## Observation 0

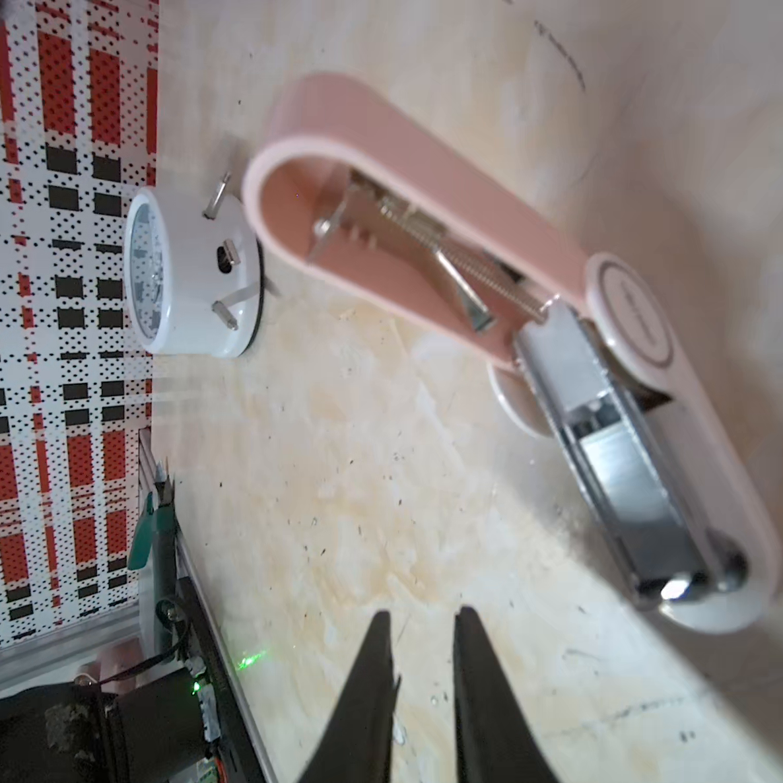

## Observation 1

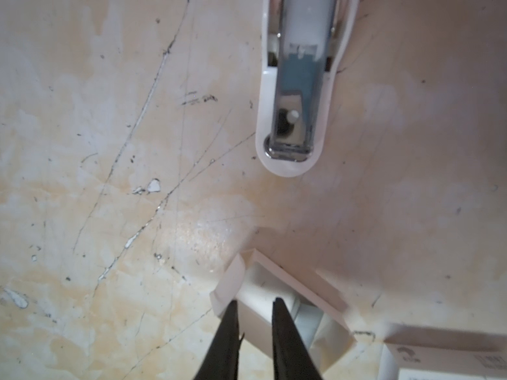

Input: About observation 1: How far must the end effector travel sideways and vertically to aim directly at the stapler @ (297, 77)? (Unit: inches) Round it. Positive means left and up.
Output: [-1, 3]
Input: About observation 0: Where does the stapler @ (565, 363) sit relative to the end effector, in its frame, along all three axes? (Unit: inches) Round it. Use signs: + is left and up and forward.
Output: [-1, 2, 1]
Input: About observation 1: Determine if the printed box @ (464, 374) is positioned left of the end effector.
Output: no
